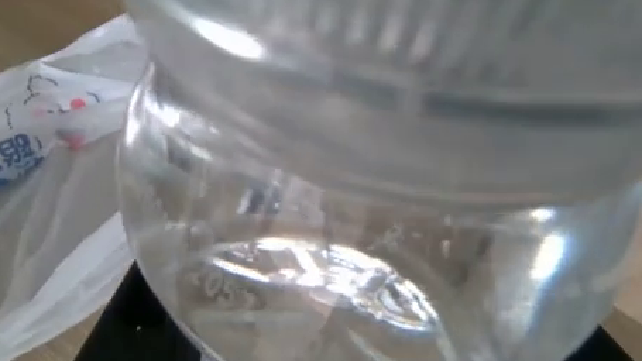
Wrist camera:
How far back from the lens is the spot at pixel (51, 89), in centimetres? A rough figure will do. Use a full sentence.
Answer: The picture puts the spot at pixel (51, 89) at a depth of 41 centimeters.
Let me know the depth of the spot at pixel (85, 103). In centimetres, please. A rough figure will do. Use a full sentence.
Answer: The spot at pixel (85, 103) appears at a camera distance of 43 centimeters.
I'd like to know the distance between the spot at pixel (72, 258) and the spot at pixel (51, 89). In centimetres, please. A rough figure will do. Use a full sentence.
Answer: The Euclidean distance from the spot at pixel (72, 258) to the spot at pixel (51, 89) measures 17 centimeters.
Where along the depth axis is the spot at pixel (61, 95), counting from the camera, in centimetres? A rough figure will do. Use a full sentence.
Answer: In camera coordinates, the spot at pixel (61, 95) has a depth of 42 centimeters.
